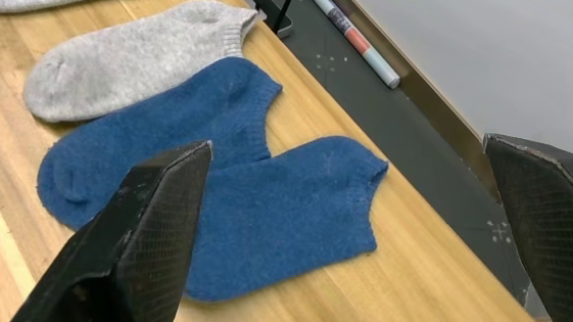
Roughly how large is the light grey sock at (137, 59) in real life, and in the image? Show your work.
True size ≈ 18.3 cm
Opposite edges: (23, 98), (254, 21)
Size in pixels = sqrt((254 - 23)^2 + (98 - 21)^2) = 243 px
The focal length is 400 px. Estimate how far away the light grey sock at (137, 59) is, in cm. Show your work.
Distance from the camera = focal length * true size / size in pixels = 400 * 18.3 / 243 = 30.1 cm
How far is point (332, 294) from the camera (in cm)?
26.2
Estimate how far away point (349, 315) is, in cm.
25.8
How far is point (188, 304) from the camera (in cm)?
23.7
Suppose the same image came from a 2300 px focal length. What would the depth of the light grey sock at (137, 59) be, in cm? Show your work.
Distance from the camera = focal length * true size / size in pixels = 2300 * 18.3 / 243 = 173.2 cm
